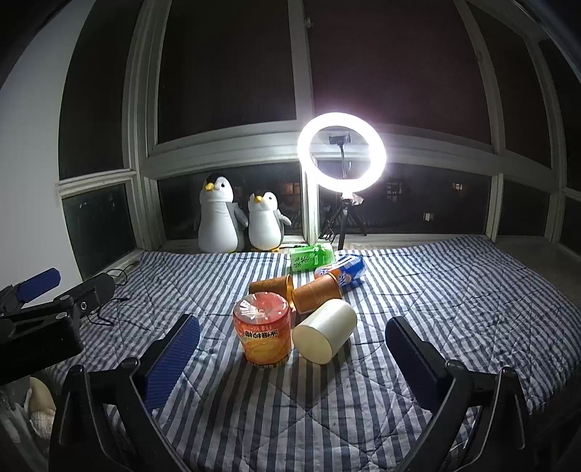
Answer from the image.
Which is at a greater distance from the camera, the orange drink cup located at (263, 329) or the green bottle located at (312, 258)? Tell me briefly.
The green bottle is farther.

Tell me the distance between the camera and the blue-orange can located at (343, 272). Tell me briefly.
Around 51.3 cm.

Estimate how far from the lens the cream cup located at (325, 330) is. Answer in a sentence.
The camera is 31.2 cm from the cream cup located at (325, 330).

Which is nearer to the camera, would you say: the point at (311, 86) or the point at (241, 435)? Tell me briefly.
It's the point at (241, 435).

